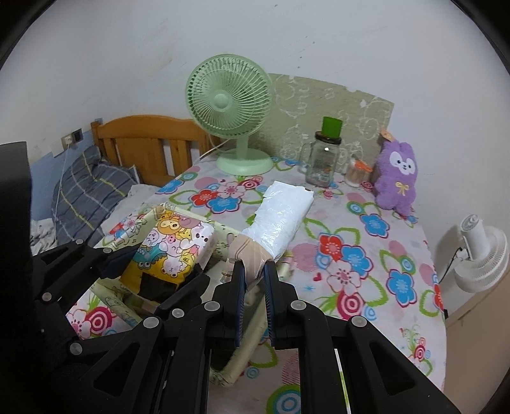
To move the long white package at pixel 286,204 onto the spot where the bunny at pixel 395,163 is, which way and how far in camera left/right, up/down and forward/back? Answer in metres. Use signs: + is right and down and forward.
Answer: 0.37, -0.14, 0.28
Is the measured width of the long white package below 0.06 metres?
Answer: yes
